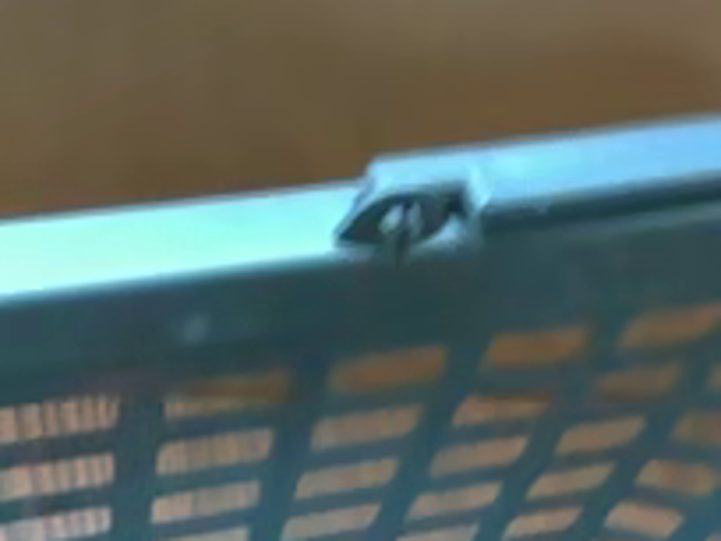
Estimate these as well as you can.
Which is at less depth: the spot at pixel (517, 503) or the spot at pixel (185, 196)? The spot at pixel (517, 503) is nearer the lens.
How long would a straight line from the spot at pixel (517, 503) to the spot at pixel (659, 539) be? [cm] Somewhere around 5.6 centimeters.
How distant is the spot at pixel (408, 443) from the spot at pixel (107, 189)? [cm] They're about 15.3 centimeters apart.
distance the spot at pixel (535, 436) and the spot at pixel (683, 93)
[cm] I'd say 16.8 centimeters.
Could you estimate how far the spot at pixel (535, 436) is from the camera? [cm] 29.3 centimeters.
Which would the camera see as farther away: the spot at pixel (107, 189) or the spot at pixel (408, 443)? I think the spot at pixel (107, 189).
